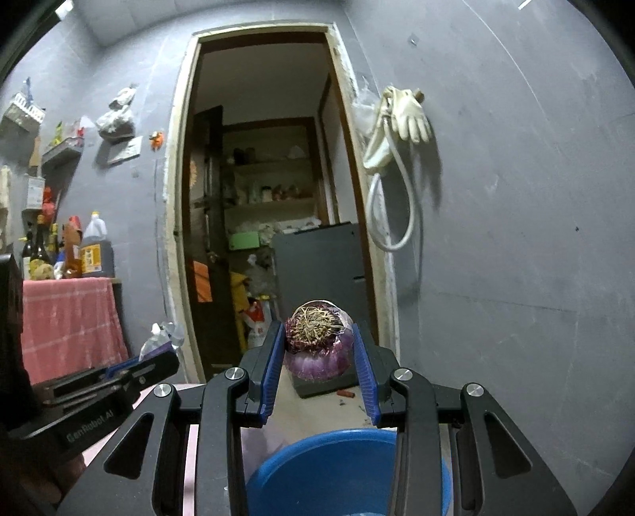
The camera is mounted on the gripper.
Q: Looking at this photo, what's the depth of the surface at (201, 337)?
A: Roughly 82.4 cm.
Q: Taking depth into account, what's the distance between the open doorway at (270, 206) and the blue bucket at (341, 468)?
A: The distance is about 198.4 cm.
Q: How far away does the hose at (399, 158) sit from the point where this was shot?
A: Looks like 66.8 cm.
